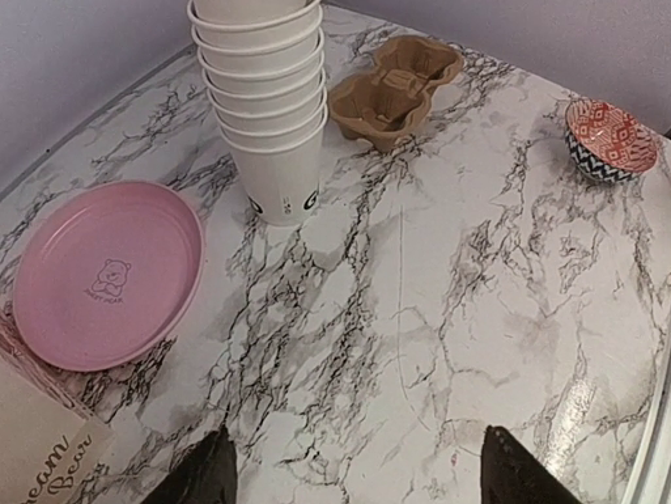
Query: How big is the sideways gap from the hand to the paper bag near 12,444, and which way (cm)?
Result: Left: 20.1 centimeters.
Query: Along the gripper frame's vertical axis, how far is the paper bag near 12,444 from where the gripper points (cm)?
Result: Down: 10.7 centimeters.
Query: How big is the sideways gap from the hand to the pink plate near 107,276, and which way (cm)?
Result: Left: 22.9 centimeters.
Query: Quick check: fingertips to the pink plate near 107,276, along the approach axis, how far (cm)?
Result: 24.7 centimeters.
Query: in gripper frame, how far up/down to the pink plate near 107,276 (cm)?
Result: Down: 10.9 centimeters.
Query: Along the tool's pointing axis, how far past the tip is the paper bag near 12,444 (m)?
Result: 0.049 meters.
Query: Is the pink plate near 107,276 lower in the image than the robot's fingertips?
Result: No.
